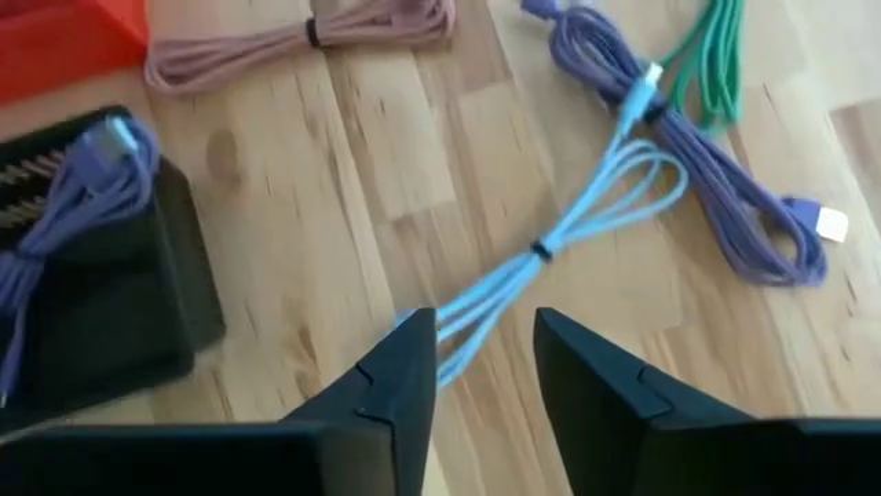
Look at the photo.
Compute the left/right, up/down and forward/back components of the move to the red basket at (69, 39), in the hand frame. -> 19 cm to the left, 7 cm up, 13 cm forward
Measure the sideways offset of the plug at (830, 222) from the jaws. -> 17 cm to the right
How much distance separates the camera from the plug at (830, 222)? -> approximately 21 cm
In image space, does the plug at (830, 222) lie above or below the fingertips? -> above
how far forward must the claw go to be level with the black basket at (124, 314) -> approximately 10 cm
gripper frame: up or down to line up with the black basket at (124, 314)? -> down
